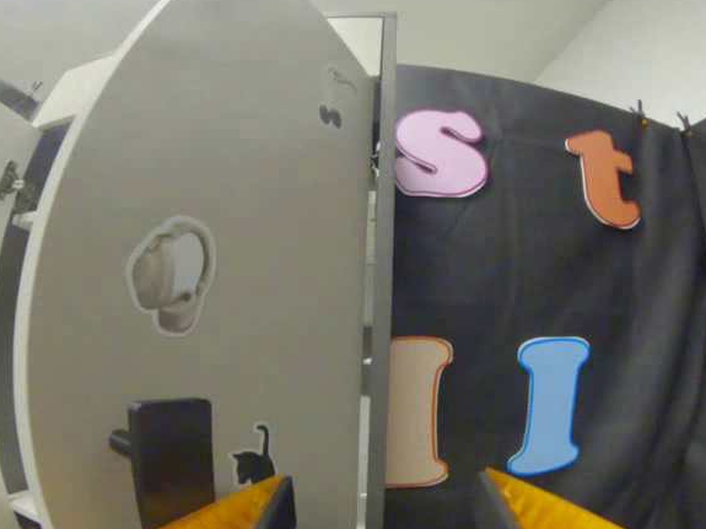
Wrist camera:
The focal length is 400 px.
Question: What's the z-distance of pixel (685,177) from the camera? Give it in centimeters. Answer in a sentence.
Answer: It's about 73.3 cm away.

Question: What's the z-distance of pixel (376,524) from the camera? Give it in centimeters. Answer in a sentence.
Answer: It's about 26.5 cm away.

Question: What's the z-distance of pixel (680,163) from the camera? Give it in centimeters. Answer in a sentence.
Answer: It's about 74.7 cm away.

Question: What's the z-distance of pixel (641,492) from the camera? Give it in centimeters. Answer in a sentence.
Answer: It's about 58.6 cm away.

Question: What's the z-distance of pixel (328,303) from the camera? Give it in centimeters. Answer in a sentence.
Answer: It's about 26.8 cm away.

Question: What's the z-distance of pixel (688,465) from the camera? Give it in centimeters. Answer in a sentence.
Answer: It's about 56.3 cm away.

